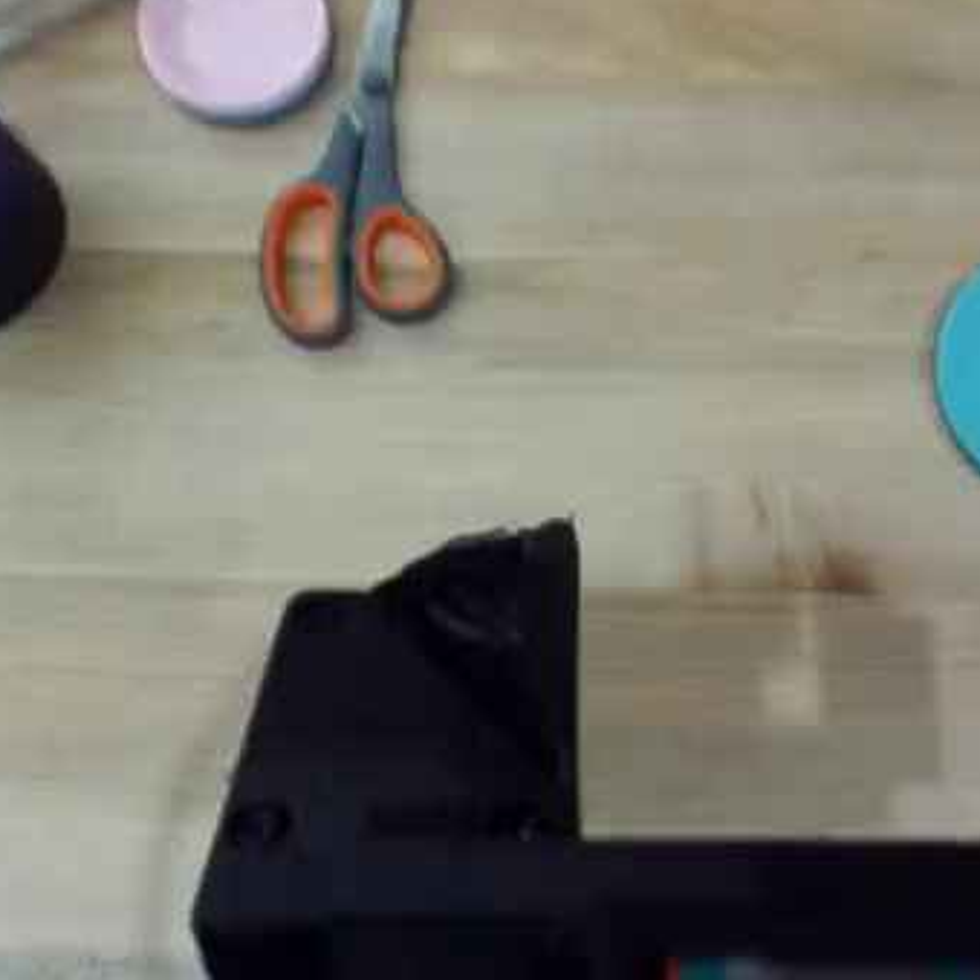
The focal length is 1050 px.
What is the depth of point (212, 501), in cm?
42.2
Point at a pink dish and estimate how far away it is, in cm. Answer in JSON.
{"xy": [229, 13], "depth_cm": 45.8}
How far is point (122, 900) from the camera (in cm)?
39.2
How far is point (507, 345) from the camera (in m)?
0.439
